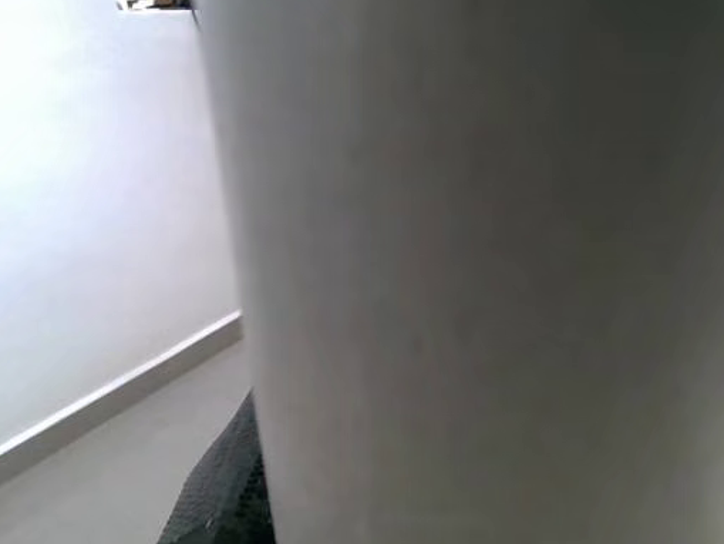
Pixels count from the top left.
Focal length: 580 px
distance from camera to pixel 645,530: 59 mm
pixel 528,534 camera distance: 60 mm
Euclidean distance pixel 421,460 to pixel 599,534: 20 mm
pixel 554,14 distance from viewpoint: 50 mm
